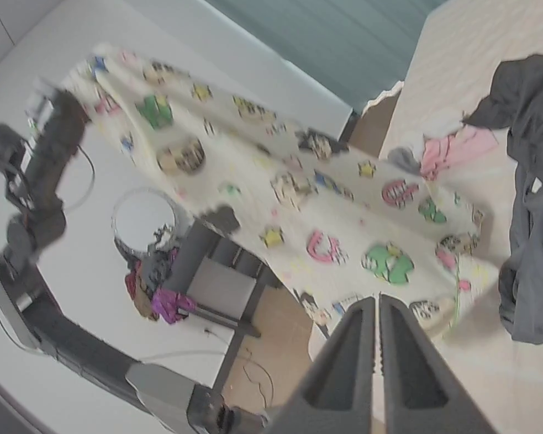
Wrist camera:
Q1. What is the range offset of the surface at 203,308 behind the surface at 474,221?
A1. around 187.5cm

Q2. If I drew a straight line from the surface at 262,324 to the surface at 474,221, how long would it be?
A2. around 203.1cm

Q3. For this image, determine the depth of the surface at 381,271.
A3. around 23.9cm

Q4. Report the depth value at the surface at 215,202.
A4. around 29.1cm

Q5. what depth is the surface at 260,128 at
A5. around 31.8cm

